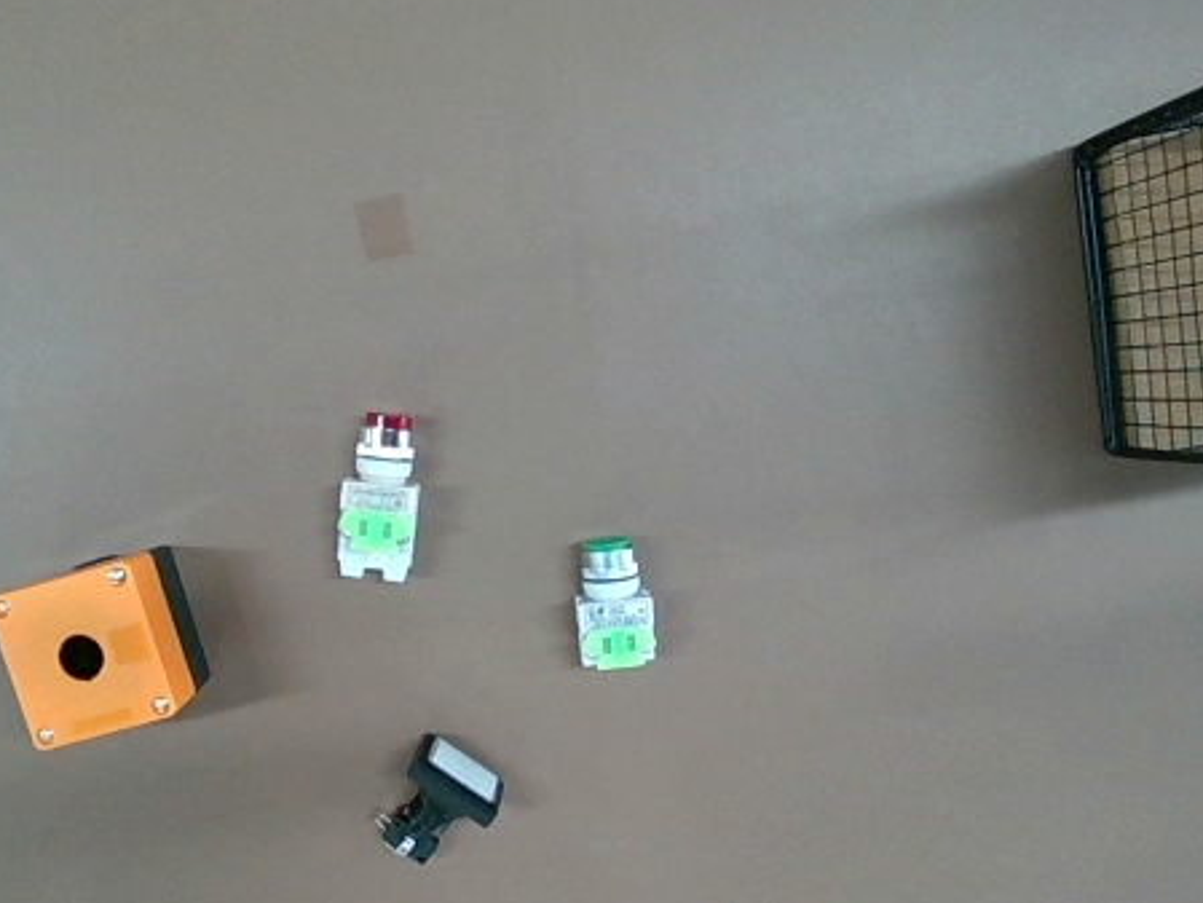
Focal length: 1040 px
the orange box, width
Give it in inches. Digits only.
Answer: 3.4
